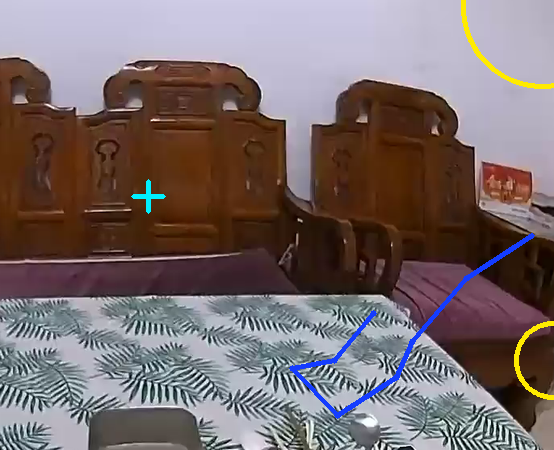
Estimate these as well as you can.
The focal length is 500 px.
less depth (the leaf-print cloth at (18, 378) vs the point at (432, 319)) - The leaf-print cloth at (18, 378)
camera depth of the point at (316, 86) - 1.77 m
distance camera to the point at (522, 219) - 1.88 m
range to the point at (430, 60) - 1.86 m
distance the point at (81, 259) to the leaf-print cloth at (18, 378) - 0.88 m
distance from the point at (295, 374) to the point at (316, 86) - 1.26 m
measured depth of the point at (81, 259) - 1.47 m
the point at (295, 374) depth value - 0.75 m
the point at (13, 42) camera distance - 1.45 m
